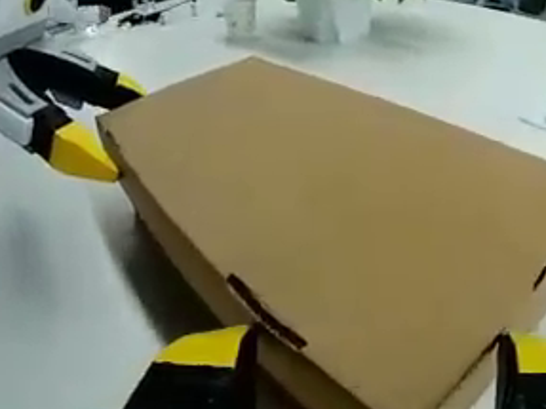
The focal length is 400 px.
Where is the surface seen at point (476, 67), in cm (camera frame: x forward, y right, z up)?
(52.2, 30.2, 20.4)

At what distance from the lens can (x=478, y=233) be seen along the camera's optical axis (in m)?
0.131

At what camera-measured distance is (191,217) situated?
17.0 centimetres

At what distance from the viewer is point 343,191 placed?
16.4 centimetres

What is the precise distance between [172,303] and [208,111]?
4.98 inches

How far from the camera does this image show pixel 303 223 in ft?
0.501

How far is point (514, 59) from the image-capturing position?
0.541 m

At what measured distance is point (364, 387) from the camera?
0.096 meters

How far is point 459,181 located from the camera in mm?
156

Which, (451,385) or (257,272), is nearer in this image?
(451,385)

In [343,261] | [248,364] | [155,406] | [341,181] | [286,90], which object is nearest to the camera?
[155,406]

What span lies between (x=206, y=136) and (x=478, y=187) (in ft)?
0.489

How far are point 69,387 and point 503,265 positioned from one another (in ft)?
0.796

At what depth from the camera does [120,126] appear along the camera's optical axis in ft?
0.852

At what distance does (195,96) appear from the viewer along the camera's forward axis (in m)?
0.276

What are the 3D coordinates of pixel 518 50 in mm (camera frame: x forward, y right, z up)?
(587, 436, 275)

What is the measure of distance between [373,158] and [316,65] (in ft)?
1.485

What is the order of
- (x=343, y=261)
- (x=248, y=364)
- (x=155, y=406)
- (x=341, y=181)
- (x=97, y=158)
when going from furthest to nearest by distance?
(x=97, y=158) → (x=341, y=181) → (x=343, y=261) → (x=248, y=364) → (x=155, y=406)

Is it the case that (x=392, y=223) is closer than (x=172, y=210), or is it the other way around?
(x=392, y=223)

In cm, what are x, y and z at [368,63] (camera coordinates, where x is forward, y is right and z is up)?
(57.6, 14.2, 21.5)

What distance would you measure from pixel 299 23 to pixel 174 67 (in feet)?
1.075

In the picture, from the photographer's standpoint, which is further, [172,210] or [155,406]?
[172,210]

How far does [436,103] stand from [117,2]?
2461 mm
